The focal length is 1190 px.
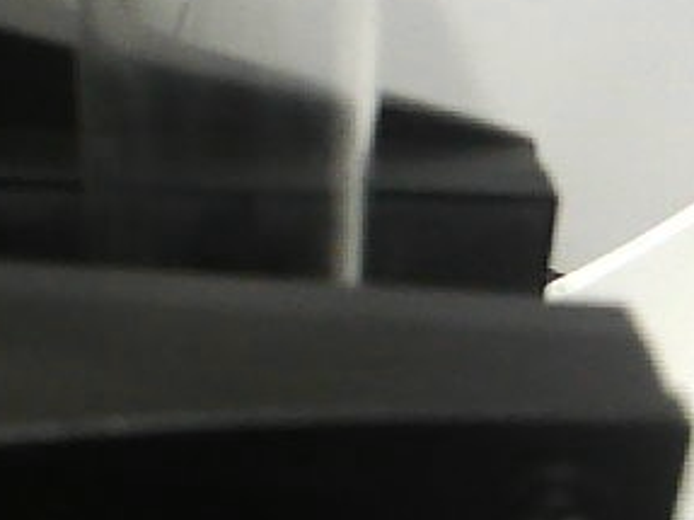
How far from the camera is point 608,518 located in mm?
67

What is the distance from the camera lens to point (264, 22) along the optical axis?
84mm

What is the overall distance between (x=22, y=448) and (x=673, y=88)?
2.231 feet

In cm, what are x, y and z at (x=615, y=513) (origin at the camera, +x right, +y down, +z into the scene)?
(1.5, 1.4, 6.7)

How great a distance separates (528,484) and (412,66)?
30.26 inches

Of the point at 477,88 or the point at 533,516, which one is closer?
the point at 533,516

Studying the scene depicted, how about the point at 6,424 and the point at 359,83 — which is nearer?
the point at 6,424

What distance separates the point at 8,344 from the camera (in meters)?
0.063

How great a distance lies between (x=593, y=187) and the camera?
0.751m

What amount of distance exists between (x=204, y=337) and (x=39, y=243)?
0.106 ft

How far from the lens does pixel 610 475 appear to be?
6.5 cm

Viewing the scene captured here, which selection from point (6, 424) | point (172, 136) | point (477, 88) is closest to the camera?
point (6, 424)

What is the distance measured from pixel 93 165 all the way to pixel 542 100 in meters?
0.691

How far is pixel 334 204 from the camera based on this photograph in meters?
0.087

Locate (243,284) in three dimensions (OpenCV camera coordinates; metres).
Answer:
(-0.006, 0.002, 0.072)

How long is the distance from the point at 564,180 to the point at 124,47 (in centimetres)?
69.9

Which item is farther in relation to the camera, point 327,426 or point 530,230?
point 530,230

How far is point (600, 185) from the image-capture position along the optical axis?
746 millimetres

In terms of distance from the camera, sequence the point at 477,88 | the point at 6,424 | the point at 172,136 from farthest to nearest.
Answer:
the point at 477,88 → the point at 172,136 → the point at 6,424

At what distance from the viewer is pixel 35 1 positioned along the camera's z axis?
0.105 meters

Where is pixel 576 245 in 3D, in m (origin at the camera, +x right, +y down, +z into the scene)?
(0.146, -0.009, 0.772)

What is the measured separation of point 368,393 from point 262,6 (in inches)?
1.31

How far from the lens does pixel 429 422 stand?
6.2 centimetres
